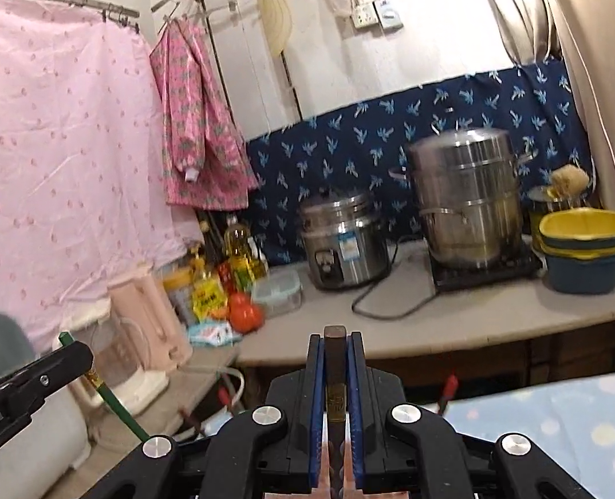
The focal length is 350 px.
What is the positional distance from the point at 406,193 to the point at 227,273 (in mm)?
658

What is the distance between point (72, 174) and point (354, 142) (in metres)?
0.892

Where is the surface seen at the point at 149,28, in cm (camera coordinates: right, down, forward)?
(-69.9, -94.4, 120.1)

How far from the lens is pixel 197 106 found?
43.66 inches

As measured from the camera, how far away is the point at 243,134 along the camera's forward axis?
1.368 metres

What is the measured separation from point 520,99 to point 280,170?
86.3cm

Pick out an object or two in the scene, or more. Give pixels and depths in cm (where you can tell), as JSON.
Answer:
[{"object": "dark brown chopstick", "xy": [336, 492]}, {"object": "blue dotted tablecloth", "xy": [599, 435], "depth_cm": 30.9}]

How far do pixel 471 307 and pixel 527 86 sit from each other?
0.738m

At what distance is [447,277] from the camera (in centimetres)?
82.1

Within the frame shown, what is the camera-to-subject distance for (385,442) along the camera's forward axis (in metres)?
0.068

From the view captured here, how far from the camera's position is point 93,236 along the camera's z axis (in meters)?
0.894

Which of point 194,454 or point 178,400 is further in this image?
point 178,400

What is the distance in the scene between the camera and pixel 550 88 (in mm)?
833

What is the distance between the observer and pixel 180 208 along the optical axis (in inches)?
48.64

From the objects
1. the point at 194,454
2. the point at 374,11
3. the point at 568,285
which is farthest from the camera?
the point at 374,11

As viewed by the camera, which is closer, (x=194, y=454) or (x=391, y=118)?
(x=194, y=454)

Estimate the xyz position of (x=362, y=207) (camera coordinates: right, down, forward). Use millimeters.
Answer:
(152, -118, 980)

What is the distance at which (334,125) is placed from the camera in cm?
114.2
